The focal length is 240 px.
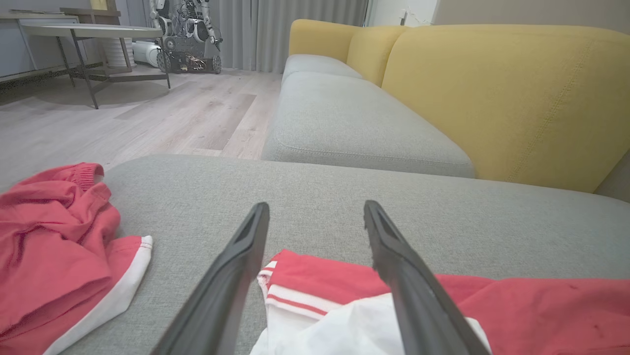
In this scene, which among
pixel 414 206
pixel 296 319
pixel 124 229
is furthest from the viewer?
pixel 414 206

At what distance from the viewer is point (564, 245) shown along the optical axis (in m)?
0.288

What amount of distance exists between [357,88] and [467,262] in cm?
100.5

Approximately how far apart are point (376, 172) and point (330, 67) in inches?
64.40

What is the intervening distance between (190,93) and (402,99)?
5.774 feet

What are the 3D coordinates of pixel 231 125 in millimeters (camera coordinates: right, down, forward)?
(-533, -395, 1523)

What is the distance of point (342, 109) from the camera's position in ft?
2.450

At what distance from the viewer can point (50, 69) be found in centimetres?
168.3

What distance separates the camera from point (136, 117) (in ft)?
4.744

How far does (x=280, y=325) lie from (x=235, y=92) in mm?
2380

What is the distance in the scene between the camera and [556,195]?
43.9 cm

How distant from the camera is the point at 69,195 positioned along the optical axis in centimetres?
22.7

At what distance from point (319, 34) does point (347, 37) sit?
298 mm

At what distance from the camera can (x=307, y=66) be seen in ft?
5.680

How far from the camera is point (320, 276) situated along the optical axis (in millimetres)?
200

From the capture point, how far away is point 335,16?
311.6 centimetres

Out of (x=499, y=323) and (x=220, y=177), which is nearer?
(x=499, y=323)

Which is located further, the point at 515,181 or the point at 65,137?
the point at 65,137

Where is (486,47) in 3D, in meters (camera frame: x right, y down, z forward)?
(0.506, -0.417, 0.686)

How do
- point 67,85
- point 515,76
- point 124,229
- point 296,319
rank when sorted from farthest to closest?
point 67,85
point 515,76
point 124,229
point 296,319

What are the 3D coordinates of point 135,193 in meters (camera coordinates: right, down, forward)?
(-0.228, 0.006, 0.300)

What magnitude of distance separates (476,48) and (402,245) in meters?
0.921

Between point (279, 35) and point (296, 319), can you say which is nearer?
point (296, 319)
